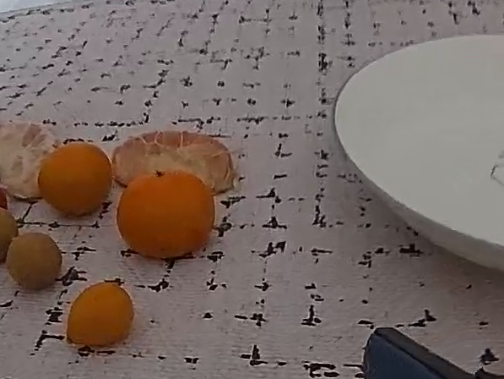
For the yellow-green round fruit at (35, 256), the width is 2.5 cm.
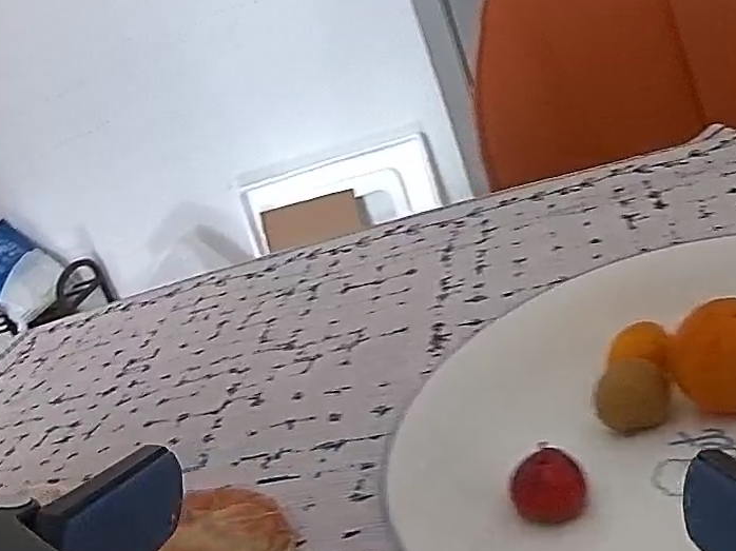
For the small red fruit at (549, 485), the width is 2.3 cm.
